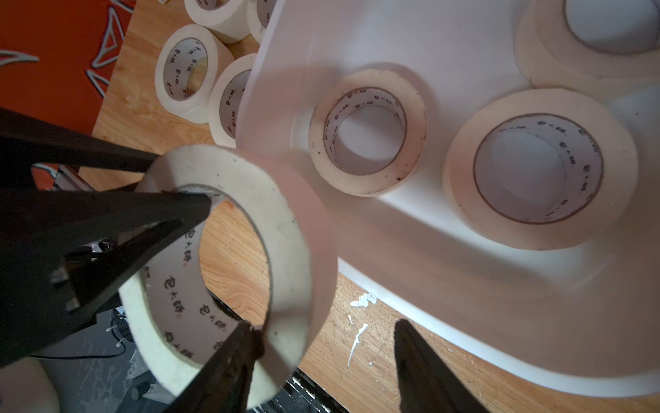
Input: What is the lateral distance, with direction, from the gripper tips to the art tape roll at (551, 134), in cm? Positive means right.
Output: 19.0
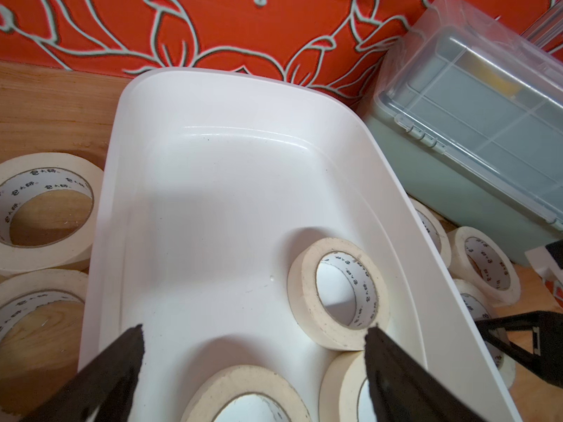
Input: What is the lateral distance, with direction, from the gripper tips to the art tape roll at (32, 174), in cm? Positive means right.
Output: -21.5
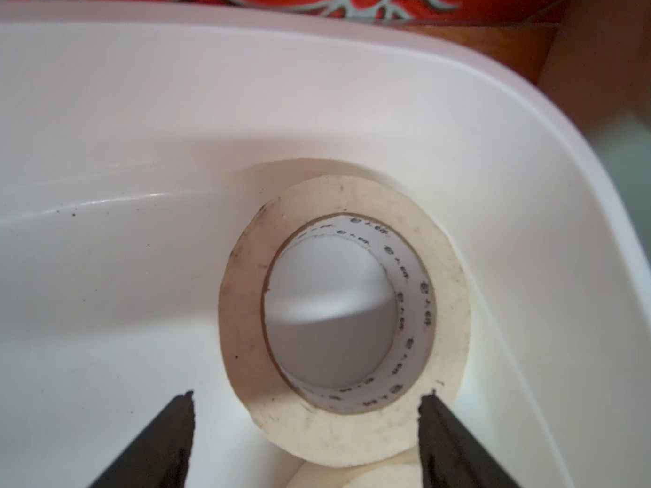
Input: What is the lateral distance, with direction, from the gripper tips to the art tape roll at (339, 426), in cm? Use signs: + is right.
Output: 1.5
